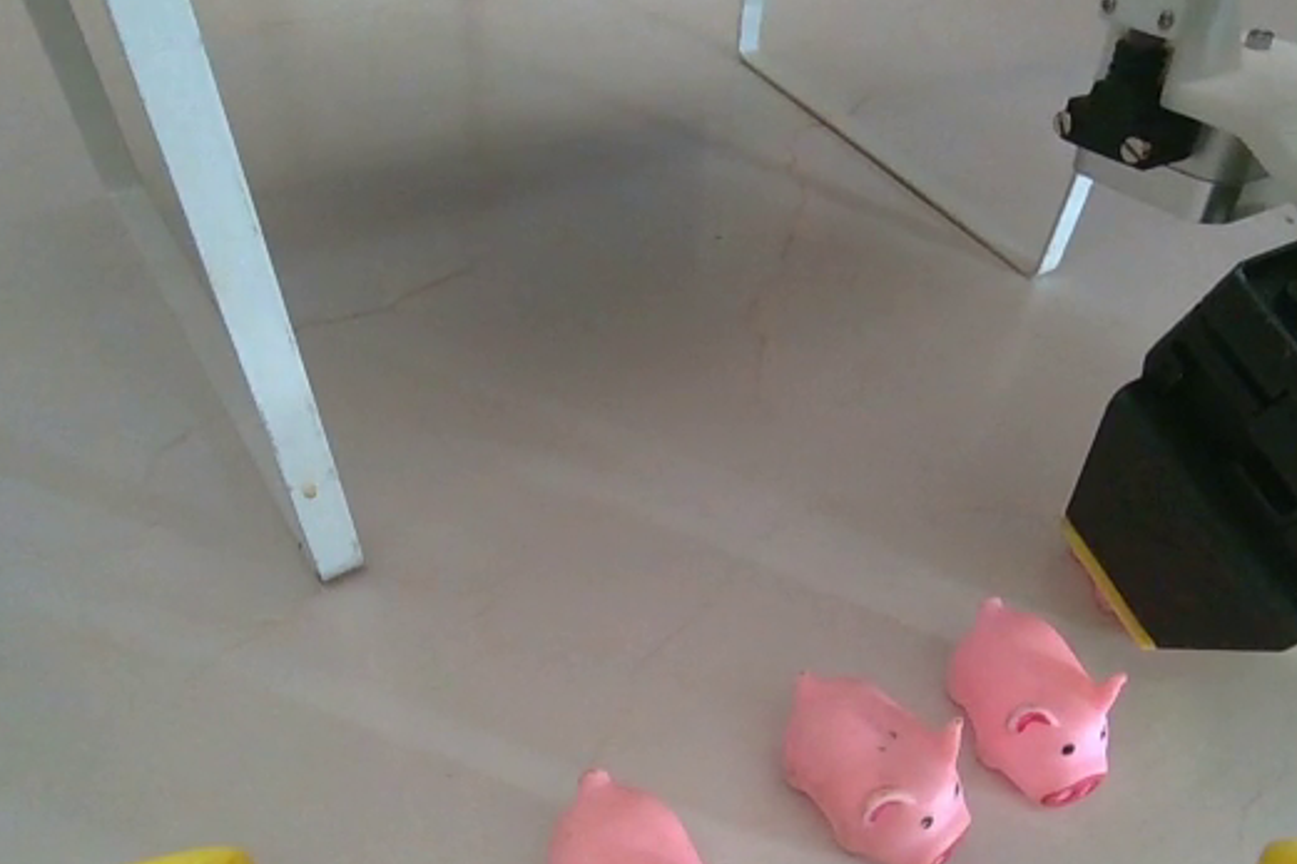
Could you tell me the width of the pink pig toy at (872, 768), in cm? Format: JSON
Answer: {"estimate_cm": 4.2}
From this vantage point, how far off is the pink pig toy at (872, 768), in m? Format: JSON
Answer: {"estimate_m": 0.210}
